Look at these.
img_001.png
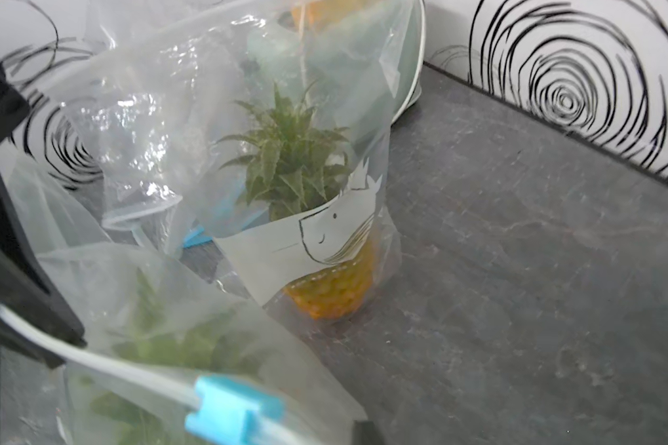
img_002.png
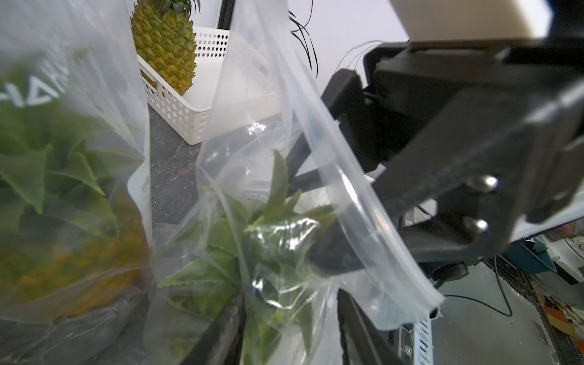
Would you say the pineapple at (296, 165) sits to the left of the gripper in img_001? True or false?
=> True.
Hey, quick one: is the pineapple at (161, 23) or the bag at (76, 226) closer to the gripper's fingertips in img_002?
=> The bag.
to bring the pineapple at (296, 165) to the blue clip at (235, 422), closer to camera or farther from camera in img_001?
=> Closer.
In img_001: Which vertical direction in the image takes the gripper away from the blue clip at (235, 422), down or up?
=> Down.
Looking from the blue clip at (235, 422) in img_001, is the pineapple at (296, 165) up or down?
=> Up.
